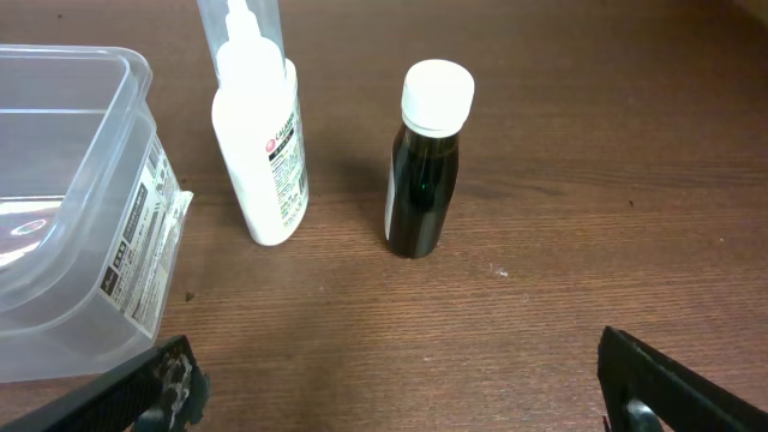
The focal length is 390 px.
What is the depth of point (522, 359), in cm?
20.7
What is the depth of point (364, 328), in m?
0.21
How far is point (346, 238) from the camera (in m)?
0.25
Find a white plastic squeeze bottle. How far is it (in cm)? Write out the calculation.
Location: (257, 118)
Opposite edges: (214, 125), (299, 115)
Size in pixels = √((299 − 214)² + (125 − 115)²) = 86 px
Actual size ≈ 3.9 cm
Depth = focal length × actual size ÷ size in pixels = 390 × 3.9 ÷ 86 = 17.7 cm
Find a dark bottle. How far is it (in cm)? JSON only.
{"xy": [438, 90], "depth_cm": 16.3}
